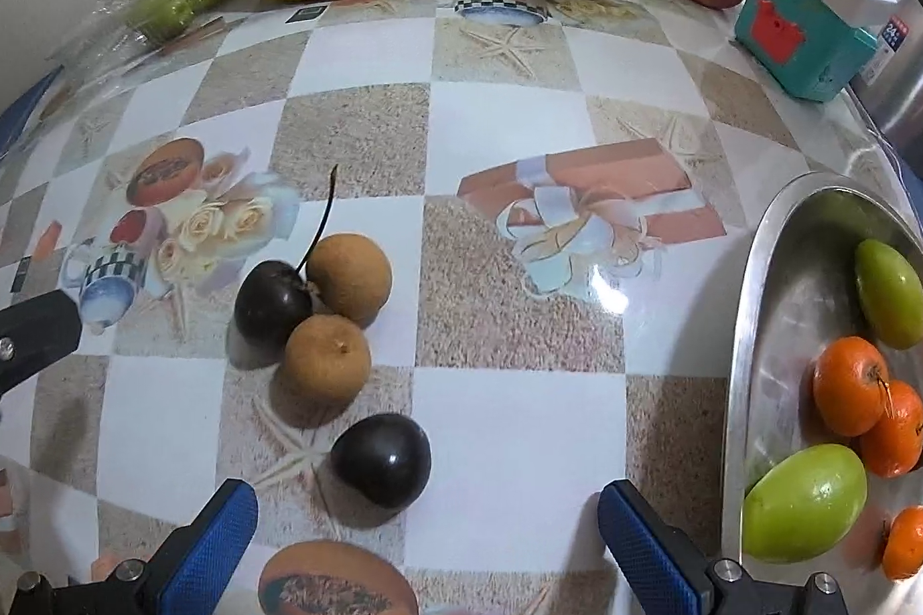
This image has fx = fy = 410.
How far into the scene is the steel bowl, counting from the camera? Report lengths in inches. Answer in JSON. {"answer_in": 3.3}
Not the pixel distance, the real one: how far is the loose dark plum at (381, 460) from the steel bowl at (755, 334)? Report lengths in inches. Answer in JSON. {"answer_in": 4.2}
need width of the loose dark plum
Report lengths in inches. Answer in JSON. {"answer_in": 1.0}
